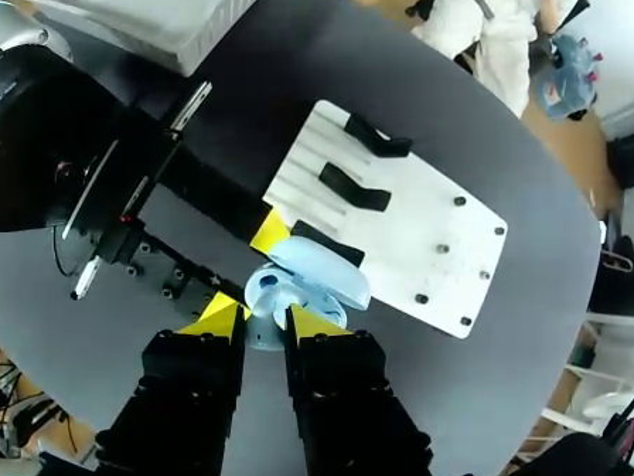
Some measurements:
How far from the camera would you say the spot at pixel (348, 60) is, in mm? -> 312 mm
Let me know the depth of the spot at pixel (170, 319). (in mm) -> 267 mm
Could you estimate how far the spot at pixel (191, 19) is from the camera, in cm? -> 26.9 cm
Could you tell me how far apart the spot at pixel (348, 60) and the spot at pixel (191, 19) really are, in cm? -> 20.2 cm
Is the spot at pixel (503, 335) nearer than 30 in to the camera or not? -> yep
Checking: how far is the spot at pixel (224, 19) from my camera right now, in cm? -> 24.6 cm
